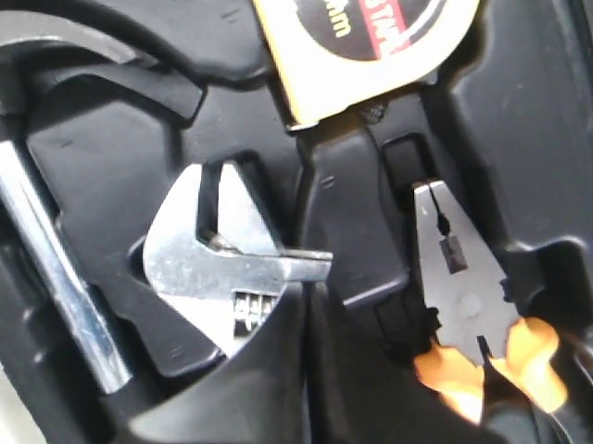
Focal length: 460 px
<question>distance camera pixel x=17, y=50
(Unit: centimeters) Tell me briefly.</question>
<answer>Somewhere near 12 centimeters.</answer>
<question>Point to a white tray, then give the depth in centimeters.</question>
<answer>This image doesn't seem to have a white tray in it.</answer>
<question>Give a pixel on the wrench, and its distance along the optical axis in centimeters.</question>
<answer>x=226, y=273, 13 centimeters</answer>
